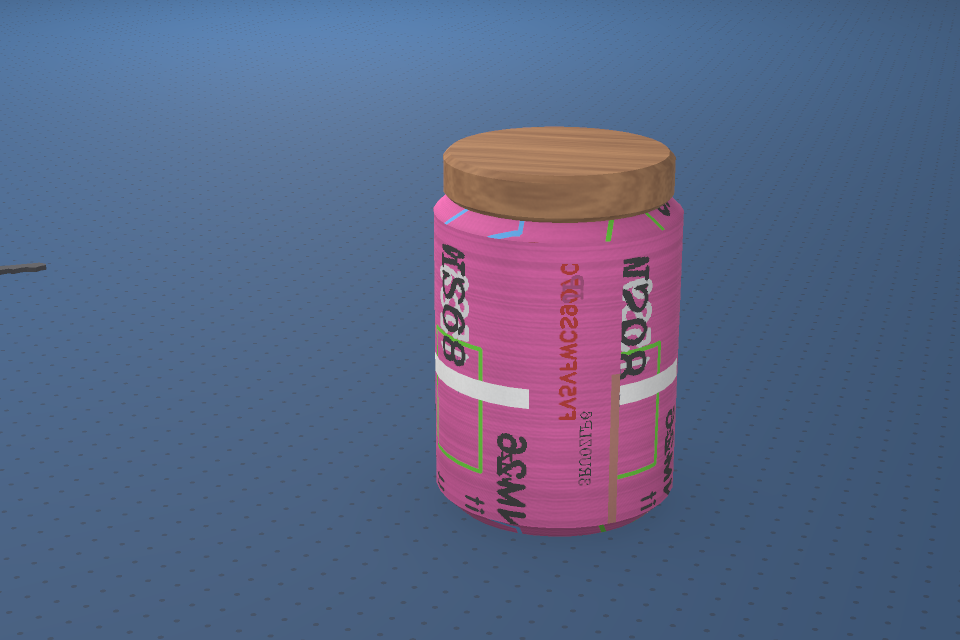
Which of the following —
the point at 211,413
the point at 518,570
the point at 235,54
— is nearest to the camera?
the point at 518,570

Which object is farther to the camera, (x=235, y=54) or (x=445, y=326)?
(x=235, y=54)

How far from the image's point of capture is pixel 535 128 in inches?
22.20

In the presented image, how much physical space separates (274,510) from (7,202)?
1.522 ft

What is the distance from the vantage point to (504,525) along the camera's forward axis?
1.766 feet

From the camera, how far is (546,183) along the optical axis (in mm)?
498

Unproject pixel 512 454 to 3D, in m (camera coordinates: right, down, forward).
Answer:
(0.010, 0.043, 0.526)

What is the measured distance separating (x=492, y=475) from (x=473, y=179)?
9.7 centimetres

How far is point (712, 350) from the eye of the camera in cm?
71.0

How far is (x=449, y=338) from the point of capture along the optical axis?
532 millimetres

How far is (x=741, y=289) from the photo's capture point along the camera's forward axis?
0.793 meters

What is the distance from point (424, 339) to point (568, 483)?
21.0cm

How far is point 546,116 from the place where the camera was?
118.4 cm

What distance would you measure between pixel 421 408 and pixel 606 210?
171 millimetres

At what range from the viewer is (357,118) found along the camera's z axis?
1.178 metres

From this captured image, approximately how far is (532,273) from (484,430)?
58 mm

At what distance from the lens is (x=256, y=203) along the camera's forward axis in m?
0.949

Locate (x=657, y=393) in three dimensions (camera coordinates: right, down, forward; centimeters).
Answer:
(5.8, 2.4, 53.3)

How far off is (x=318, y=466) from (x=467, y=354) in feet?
0.316

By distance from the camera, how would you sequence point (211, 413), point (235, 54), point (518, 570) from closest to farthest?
point (518, 570), point (211, 413), point (235, 54)

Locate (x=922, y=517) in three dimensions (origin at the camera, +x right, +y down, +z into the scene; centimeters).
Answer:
(15.0, 6.7, 55.2)

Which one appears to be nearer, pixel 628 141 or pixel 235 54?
pixel 628 141
